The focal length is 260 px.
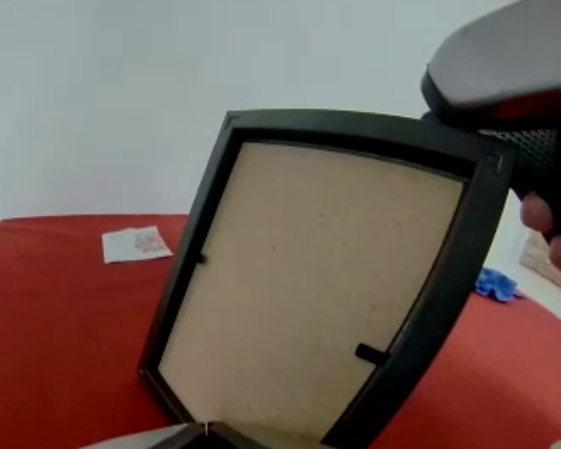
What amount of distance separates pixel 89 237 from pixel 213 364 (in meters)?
0.333

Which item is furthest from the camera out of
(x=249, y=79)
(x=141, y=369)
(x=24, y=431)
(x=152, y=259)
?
(x=249, y=79)

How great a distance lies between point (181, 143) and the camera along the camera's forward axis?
48.9cm

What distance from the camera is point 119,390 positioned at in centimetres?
10.5

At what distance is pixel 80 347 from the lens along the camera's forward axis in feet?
0.407

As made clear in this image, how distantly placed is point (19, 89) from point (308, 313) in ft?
1.924

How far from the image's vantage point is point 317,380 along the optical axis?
0.251 feet

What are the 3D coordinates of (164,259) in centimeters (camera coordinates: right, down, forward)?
(-14.1, 3.8, 29.1)

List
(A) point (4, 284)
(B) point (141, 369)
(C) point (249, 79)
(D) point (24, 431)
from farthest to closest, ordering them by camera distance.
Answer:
(C) point (249, 79) > (A) point (4, 284) > (B) point (141, 369) > (D) point (24, 431)

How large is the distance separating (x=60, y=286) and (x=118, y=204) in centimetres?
30.1

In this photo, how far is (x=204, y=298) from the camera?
116mm

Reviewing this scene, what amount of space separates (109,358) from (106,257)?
6.92 inches

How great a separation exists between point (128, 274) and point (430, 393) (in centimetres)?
30.6

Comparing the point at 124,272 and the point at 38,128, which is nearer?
the point at 124,272

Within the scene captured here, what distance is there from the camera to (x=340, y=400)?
0.070 m

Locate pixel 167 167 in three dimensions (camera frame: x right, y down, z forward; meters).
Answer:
(-0.215, -0.122, 0.486)

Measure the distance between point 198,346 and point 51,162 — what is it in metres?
0.492

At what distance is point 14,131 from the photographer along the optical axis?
12.56 inches

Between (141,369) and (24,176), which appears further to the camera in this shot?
(24,176)

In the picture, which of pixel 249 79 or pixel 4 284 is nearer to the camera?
pixel 4 284

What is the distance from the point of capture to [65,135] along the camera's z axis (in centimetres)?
37.3

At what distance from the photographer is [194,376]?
10.4cm

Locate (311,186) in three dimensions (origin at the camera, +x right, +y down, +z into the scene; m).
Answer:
(0.012, -0.015, 0.103)
